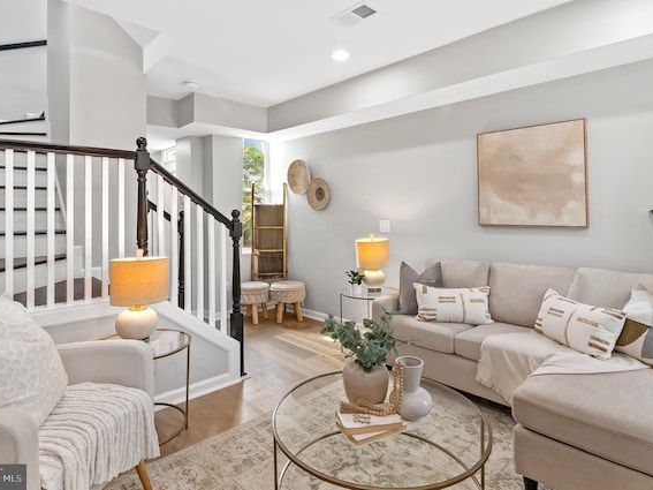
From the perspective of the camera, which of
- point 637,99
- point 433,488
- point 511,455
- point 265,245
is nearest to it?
point 433,488

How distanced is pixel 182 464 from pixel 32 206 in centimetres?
156

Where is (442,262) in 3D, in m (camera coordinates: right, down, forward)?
(1.00, 0.15, 3.46)

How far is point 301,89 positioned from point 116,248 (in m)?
2.44

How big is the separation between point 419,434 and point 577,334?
53.6 inches

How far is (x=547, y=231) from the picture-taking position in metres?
3.12

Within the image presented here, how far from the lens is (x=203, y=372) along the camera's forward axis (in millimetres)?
2917

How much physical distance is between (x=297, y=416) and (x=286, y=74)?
10.5 feet

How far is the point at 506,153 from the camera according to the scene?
327cm

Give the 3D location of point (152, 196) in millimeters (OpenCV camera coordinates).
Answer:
(-2469, -686, 5569)

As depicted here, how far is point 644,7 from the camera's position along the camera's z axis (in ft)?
7.60

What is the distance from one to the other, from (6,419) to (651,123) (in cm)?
367

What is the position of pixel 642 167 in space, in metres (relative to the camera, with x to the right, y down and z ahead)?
(2.10, -0.51, 2.71)

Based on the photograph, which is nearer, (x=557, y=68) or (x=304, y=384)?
(x=304, y=384)

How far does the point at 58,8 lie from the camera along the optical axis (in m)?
3.13

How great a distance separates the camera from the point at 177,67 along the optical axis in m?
3.61

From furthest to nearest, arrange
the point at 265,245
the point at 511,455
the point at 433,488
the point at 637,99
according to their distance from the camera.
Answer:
1. the point at 265,245
2. the point at 637,99
3. the point at 511,455
4. the point at 433,488

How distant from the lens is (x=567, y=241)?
3.03m

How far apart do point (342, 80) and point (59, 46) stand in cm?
244

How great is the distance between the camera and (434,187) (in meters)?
3.80

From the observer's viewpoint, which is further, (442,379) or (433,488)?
(442,379)

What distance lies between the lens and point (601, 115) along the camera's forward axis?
2849 millimetres

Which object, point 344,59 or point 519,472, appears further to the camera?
point 344,59
